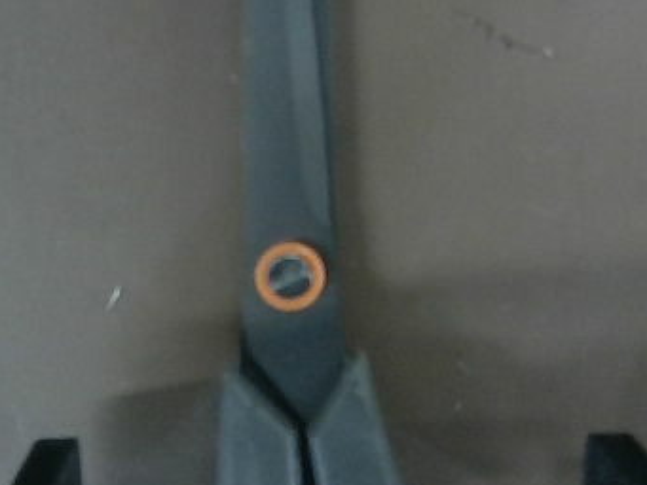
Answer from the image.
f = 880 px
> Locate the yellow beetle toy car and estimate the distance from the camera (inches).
I can't spot any yellow beetle toy car.
> Calculate the distance from the spot at pixel [568, 182] to the spot at pixel [452, 82]. Answer in inches. Tell me briefly.
My estimate is 0.9 inches.
> Give me the depth of the scissors at pixel [291, 192]. Answer in inches. Tell me briefly.
Looks like 5.3 inches.
